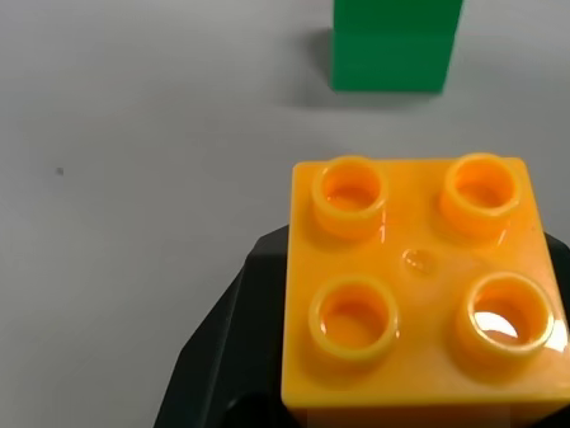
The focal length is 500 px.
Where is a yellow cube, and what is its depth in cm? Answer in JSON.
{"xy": [428, 342], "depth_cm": 6.0}
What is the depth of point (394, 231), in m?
0.07
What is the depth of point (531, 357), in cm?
5.7
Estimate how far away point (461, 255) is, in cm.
6.6
